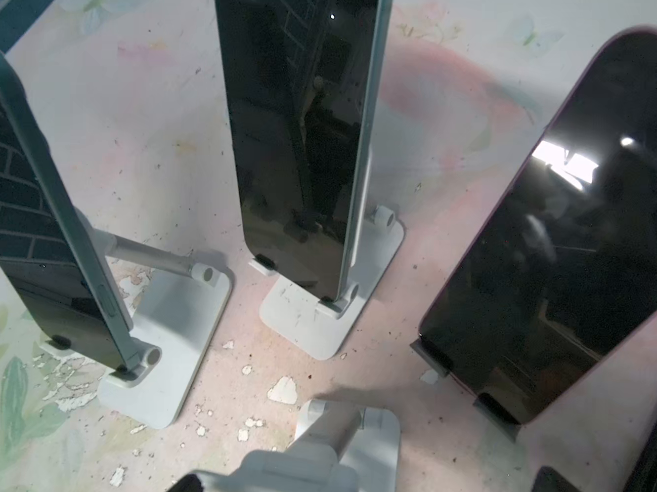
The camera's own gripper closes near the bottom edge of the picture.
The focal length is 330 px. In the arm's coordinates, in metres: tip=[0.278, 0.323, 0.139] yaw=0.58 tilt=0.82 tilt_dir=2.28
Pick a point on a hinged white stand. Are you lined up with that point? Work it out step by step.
Hinged white stand: at (320, 488)
Spot straight below the gripper: (388, 451)
Offset right in the image ≈ -0.018 m
Offset up in the image ≈ -0.005 m
Image right, in the arm's axes = (cos(yaw), sin(yaw)) = (cos(0.58), sin(0.58)) = (0.836, 0.548)
Image up, in the arm's axes = (-sin(yaw), cos(yaw)) = (-0.548, 0.836)
Move = offset right * image right + offset up * image up = -0.018 * (0.836, 0.548) + (-0.005) * (-0.548, 0.836) = (-0.012, -0.014) m
Target = tip + move = (0.278, 0.323) + (-0.012, -0.014) = (0.266, 0.309) m
Distance to move = sqrt((-0.012)^2 + (-0.014)^2) = 0.018 m
Lined up (within 0.02 m)? 0.018 < 0.02, so yes
